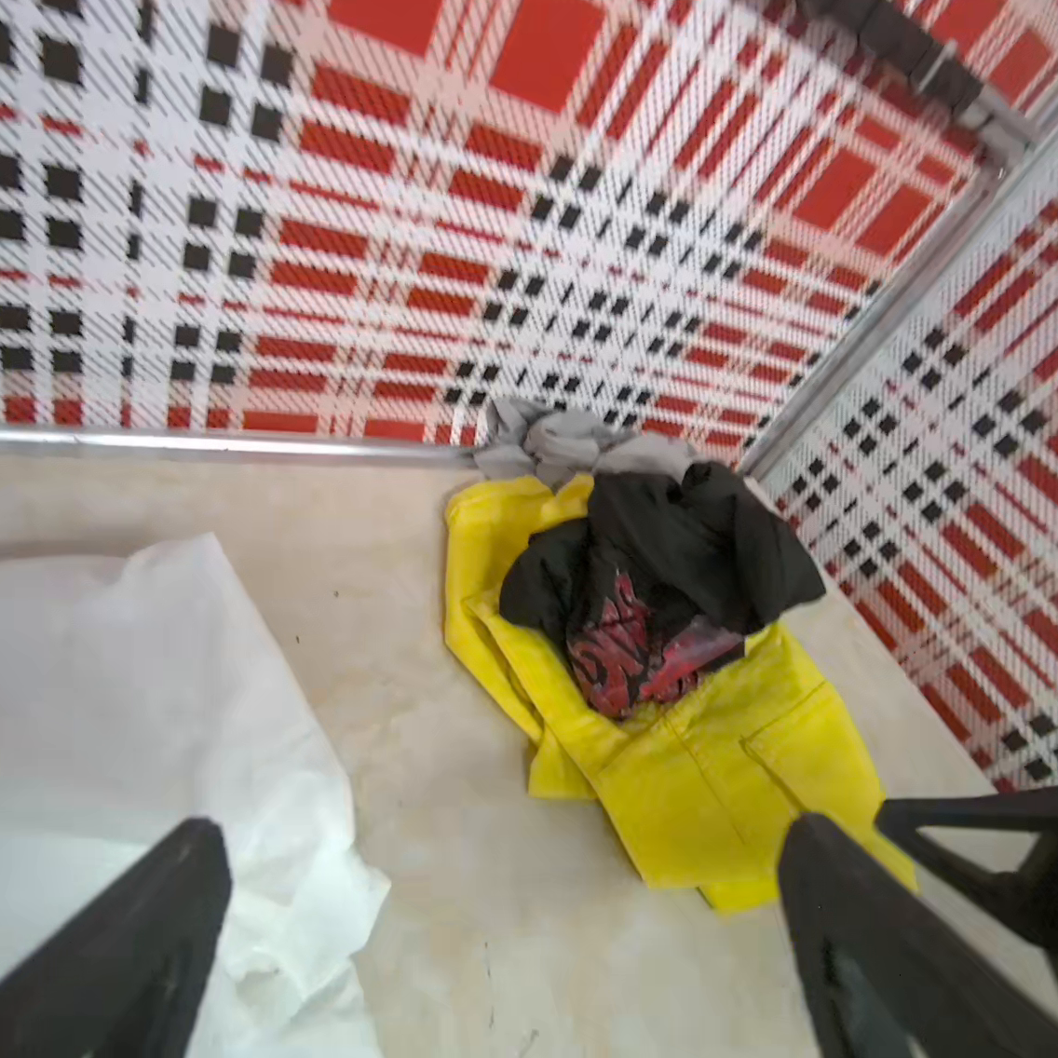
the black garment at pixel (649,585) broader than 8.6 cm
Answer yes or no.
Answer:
Yes
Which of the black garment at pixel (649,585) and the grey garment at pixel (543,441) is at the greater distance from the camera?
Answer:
grey garment
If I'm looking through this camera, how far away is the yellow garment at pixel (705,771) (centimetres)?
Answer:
43
